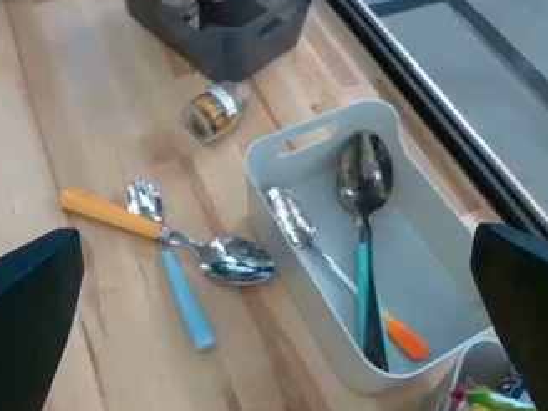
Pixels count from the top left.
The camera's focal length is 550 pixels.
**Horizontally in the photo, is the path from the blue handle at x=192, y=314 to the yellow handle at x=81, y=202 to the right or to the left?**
left

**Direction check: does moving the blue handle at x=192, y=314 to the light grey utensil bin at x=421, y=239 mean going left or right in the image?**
right

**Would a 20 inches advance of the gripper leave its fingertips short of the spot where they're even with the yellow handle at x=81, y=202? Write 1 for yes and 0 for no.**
0

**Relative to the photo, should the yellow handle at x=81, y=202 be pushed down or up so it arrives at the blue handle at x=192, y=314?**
down

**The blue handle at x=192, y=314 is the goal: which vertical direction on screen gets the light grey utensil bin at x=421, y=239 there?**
down

